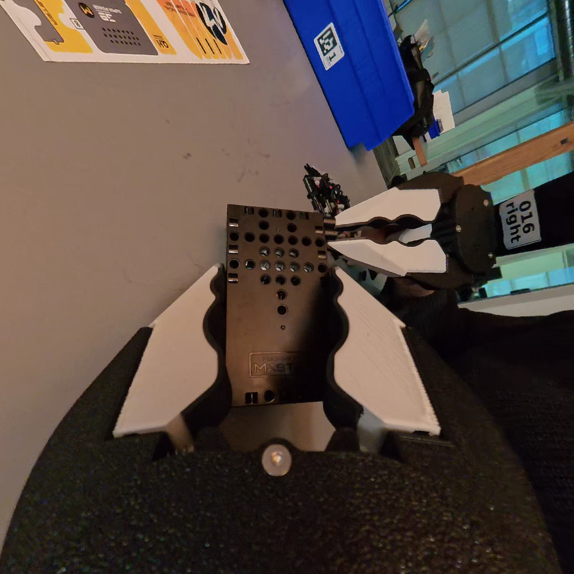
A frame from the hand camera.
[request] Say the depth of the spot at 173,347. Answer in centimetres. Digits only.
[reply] 8.1
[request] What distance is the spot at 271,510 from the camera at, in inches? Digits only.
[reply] 1.7
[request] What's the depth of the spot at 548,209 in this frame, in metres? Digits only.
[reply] 0.187
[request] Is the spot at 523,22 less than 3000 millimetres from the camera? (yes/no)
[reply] No
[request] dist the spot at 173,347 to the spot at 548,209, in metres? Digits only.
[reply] 0.251
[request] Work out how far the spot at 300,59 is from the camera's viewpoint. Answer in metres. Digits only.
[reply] 0.368
